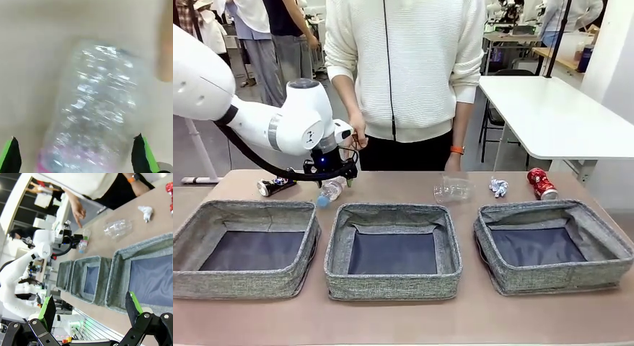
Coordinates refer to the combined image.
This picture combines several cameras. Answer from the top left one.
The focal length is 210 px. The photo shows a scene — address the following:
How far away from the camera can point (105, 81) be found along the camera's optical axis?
0.151 metres

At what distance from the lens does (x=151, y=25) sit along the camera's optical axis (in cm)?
15.2

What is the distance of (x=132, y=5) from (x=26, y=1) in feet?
0.262

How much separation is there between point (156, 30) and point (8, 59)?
0.117 meters

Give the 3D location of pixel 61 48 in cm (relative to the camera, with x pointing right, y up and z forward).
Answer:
(-1.8, 2.8, 14.9)

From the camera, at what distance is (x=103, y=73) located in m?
0.151

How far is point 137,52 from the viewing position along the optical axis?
0.155 meters

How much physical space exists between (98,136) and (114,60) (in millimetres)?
57

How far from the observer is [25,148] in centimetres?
16.0

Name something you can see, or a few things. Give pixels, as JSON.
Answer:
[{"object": "clear plastic bottle", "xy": [90, 120]}]

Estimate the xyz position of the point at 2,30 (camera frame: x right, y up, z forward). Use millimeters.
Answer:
(-63, 43, 142)

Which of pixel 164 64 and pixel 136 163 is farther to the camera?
pixel 164 64

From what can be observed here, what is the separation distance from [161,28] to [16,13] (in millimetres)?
113

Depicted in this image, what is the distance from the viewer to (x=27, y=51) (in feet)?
0.481

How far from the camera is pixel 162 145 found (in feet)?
0.561

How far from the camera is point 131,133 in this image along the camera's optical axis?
164 mm
